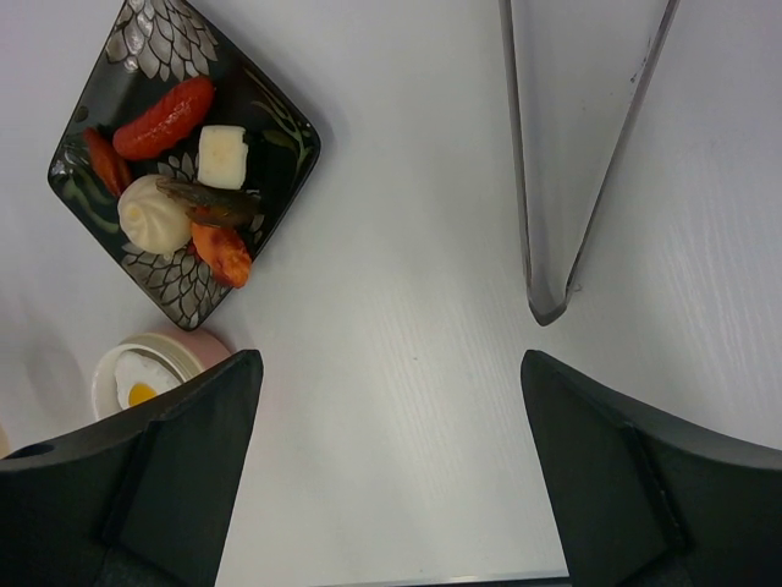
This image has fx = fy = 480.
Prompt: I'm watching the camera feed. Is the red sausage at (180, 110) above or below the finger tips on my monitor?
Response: In the picture, the red sausage at (180, 110) is above the finger tips.

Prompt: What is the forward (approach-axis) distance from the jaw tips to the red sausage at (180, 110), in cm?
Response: Still 22.9 cm.

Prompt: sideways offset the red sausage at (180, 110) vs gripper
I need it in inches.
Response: It's 5.7 in to the left.

